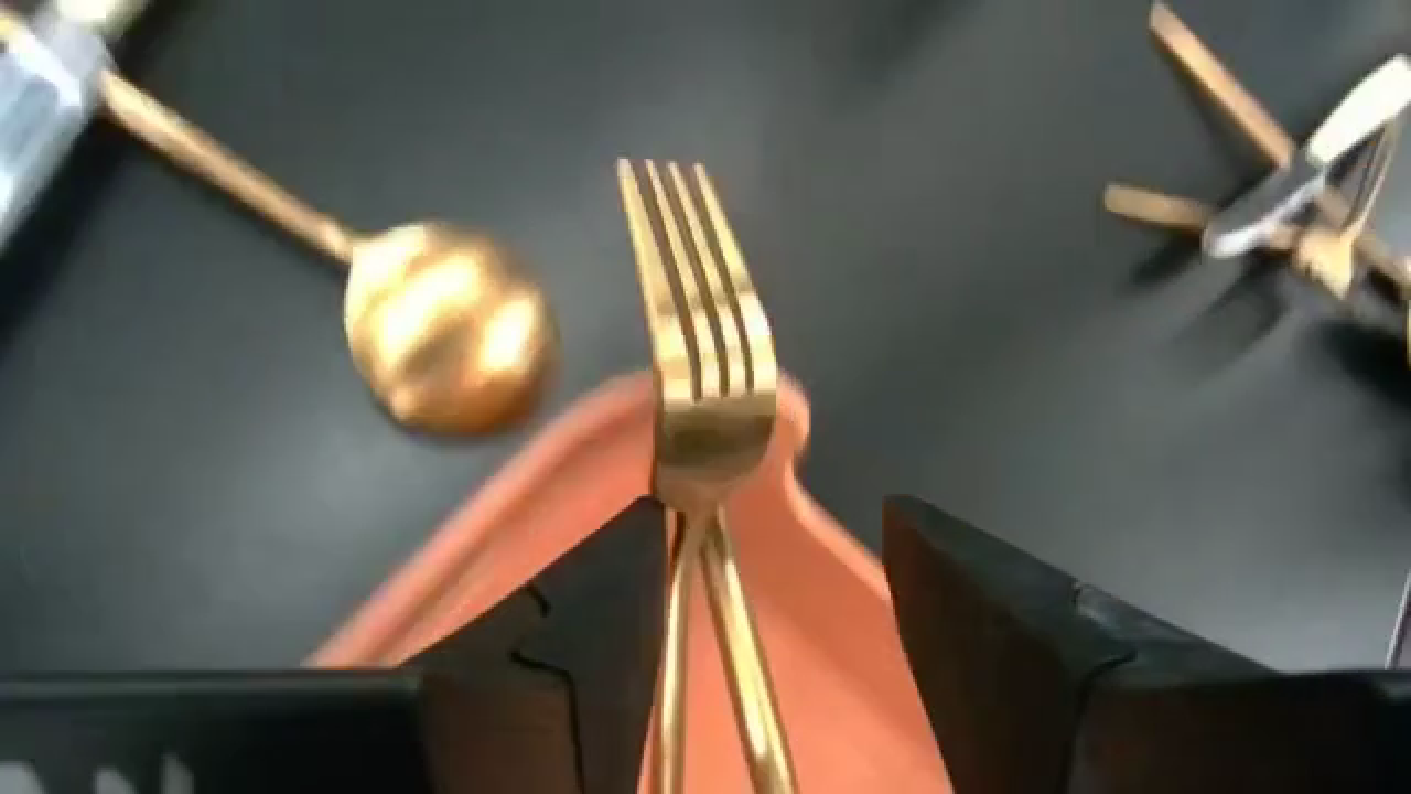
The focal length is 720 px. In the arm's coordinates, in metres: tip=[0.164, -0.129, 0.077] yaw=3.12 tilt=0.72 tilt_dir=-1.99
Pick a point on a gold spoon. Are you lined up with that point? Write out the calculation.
Gold spoon: at (442, 331)
Spot straight below the gripper: (648, 570)
Gap right in the image ≈ -0.056 m
Gap up in the image ≈ 0.055 m
Image right, in the arm's axes = (cos(yaw), sin(yaw)) = (cos(3.12), sin(3.12)) = (-1.000, 0.022)
Image up, in the arm's axes = (-sin(yaw), cos(yaw)) = (-0.022, -1.000)
Move = gap right × image right + gap up × image up = -0.056 × (-1.000, 0.022) + 0.055 × (-0.022, -1.000) = (0.055, -0.056) m
Target = tip + move = (0.164, -0.129) + (0.055, -0.056) = (0.219, -0.185) m
Length of the move = √(0.055² + (-0.056)²) = 0.078 m
Lined up (within 0.02 m)? 0.078 ≥ 0.02, so no
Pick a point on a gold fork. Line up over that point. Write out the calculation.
Gold fork: at (704, 351)
Spot straight below the gripper: (648, 570)
Gap right in the image ≈ -0.017 m (measured in the arm's xy plane; from this camera angle, the point appears right of the landing spot)
Gap up in the image ≈ 0.022 m
Image right, in the arm's axes = (cos(yaw), sin(yaw)) = (cos(3.12), sin(3.12)) = (-1.000, 0.022)
Image up, in the arm's axes = (-sin(yaw), cos(yaw)) = (-0.022, -1.000)
Move = gap right × image right + gap up × image up = -0.017 × (-1.000, 0.022) + 0.022 × (-0.022, -1.000) = (0.017, -0.022) m
Target = tip + move = (0.164, -0.129) + (0.017, -0.022) = (0.181, -0.151) m
Length of the move = √(0.017² + (-0.022)²) = 0.028 m
Lined up before the move (within 0.02 m)? 0.028 ≥ 0.02, so no
